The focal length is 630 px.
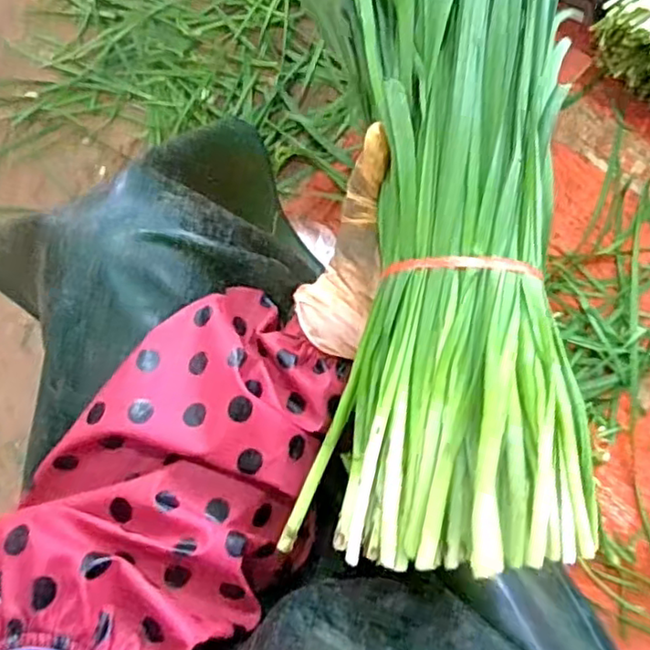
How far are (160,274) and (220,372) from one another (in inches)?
2.72

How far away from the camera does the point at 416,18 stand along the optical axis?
1.000ft

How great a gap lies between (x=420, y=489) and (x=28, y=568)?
166mm

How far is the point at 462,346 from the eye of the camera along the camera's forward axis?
0.29m

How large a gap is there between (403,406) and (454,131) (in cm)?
13.5

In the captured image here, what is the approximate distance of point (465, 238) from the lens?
0.29 metres

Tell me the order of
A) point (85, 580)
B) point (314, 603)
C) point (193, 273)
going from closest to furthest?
point (85, 580), point (314, 603), point (193, 273)

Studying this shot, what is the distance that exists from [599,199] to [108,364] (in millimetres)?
660

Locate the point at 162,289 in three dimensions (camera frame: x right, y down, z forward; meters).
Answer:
(-0.088, -0.022, 0.350)

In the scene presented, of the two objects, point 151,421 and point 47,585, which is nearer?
point 47,585

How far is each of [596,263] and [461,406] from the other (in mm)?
569

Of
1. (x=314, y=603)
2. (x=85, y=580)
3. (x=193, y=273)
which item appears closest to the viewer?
(x=85, y=580)

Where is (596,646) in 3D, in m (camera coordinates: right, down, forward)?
(0.184, 0.212, 0.448)

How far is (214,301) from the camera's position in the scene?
0.35m

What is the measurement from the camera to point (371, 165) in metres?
0.35

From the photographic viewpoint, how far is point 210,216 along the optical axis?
0.38m

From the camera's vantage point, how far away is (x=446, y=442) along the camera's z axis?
0.28 metres

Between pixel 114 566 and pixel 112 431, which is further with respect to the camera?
pixel 112 431

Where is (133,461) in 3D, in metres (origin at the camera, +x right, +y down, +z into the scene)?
(-0.096, 0.066, 0.337)

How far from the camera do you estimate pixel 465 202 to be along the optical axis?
29.4 centimetres

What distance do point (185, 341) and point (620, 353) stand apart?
574mm

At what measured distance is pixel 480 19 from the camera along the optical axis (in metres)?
0.29
